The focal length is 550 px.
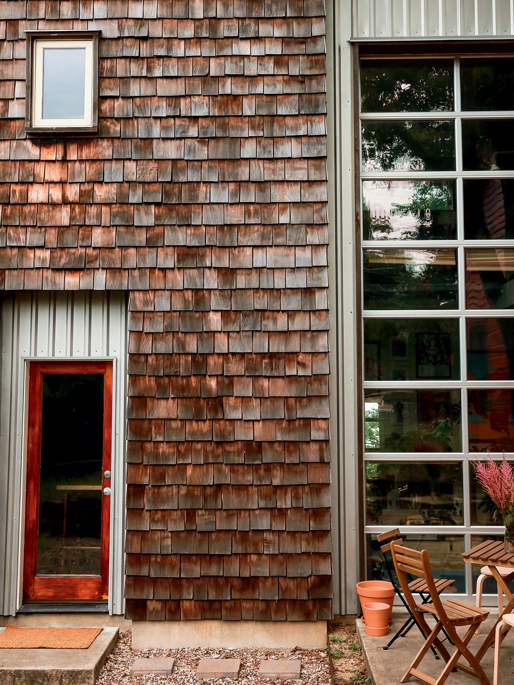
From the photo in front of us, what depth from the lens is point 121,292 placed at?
14.2 ft

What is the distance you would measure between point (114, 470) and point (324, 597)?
1818mm

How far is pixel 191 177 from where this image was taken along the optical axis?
4.16 m

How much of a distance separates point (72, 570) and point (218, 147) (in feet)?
11.3

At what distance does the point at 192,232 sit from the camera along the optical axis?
13.6 ft

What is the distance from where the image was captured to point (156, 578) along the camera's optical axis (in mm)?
3949

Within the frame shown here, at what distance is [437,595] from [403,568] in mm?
240

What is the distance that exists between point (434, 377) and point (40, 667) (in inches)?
136

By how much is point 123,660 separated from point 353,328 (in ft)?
9.57

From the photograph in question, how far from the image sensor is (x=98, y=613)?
161 inches

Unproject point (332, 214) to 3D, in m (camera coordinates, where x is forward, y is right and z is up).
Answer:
(4.39, 0.60, 1.03)

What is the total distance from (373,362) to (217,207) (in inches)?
68.3

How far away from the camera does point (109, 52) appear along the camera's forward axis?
13.8 ft

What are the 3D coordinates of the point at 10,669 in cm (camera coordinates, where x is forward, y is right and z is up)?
(347, -157, -208)

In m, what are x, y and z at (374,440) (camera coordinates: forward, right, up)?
(4.36, 0.93, -0.78)

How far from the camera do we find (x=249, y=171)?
416 cm

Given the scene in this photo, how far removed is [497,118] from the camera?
14.8ft

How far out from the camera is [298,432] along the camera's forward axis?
4012 mm
